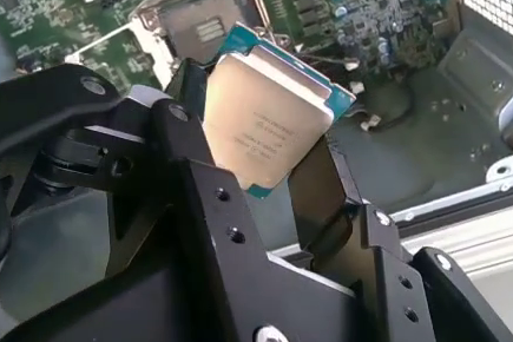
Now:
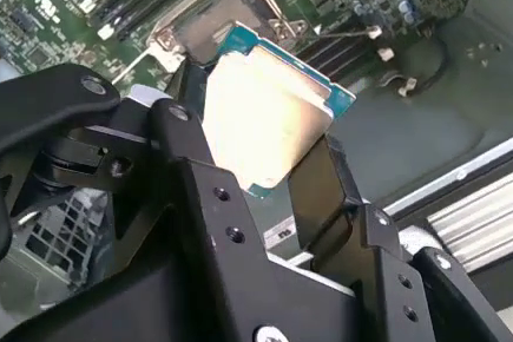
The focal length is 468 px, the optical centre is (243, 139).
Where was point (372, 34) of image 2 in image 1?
[348, 65]
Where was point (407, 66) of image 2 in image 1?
[373, 103]
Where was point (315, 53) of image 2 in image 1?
hidden
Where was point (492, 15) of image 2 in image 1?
[463, 77]
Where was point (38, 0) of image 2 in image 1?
out of view
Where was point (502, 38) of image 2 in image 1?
[468, 99]
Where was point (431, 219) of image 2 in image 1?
hidden
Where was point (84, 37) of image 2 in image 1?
out of view
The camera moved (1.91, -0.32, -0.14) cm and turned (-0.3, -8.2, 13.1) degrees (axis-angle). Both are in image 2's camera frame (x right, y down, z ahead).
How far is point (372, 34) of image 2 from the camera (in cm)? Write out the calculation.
Match in image 1: (348, 65)
Lens distortion: small
With the camera's turn undone = (348, 65) rotated by (0.3, 8.2, -13.1) degrees = (400, 29)
Shift in x = 400 - 372 = 28 px
Pixels from centre = 400 - 243 = 157 px
Depth = (focal length × move right - pixels from centre × move ahead) / shift = (468 × 1.91 - 157 × (-0.14)) / 28 = (893.88 - (-21.98)) / 28 = 915.86 / 28 = 32.7 cm
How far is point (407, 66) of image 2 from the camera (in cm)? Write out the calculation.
Match in image 1: (373, 103)
Lens distortion: small
With the camera's turn undone = (373, 103) rotated by (0.3, 8.2, -13.1) degrees = (435, 61)
Shift in x = 435 - 407 = 28 px
Pixels from centre = 435 - 243 = 192 px
Depth = (focal length × move right - pixels from centre × move ahead) / shift = (468 × 1.91 - 192 × (-0.14)) / 28 = (893.88 - (-26.88)) / 28 = 920.76 / 28 = 32.9 cm
